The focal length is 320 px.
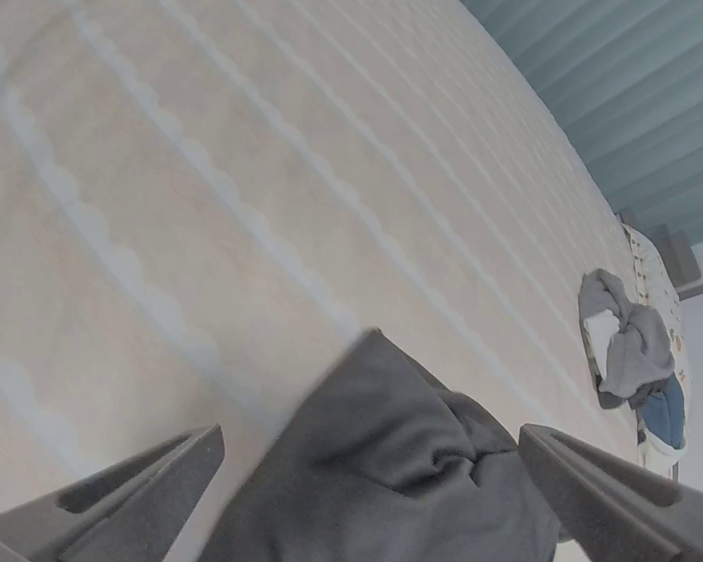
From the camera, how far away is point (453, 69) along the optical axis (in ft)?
1.59

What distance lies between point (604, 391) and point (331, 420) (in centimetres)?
47.5

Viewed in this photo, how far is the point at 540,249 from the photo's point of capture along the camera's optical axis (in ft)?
1.39

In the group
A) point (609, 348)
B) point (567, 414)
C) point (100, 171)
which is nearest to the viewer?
point (100, 171)

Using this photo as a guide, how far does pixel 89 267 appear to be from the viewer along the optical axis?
0.437ft

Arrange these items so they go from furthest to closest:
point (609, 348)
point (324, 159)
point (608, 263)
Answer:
point (608, 263) > point (609, 348) > point (324, 159)

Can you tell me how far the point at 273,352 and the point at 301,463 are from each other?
61 millimetres

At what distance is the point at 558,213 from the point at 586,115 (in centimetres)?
98.6

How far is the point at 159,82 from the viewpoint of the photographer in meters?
0.18

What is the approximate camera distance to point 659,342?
1.284 ft

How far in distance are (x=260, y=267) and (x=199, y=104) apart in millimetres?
126

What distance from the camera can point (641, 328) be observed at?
0.40 meters

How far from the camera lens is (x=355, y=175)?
25.6 cm

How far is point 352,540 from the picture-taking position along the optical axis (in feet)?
0.46

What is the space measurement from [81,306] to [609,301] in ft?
2.13

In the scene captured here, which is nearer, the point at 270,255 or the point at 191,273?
the point at 191,273

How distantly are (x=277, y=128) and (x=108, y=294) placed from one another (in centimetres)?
16.5

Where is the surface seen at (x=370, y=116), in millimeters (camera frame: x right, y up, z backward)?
(18, 162, -294)

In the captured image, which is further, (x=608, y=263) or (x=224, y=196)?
(x=608, y=263)

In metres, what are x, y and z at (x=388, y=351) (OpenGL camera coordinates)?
(0.023, -0.045, -0.200)

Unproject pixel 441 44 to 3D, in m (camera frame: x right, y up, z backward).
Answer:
(0.166, 0.449, -0.506)

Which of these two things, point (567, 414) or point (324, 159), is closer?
point (324, 159)

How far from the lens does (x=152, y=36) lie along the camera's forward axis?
0.612 ft
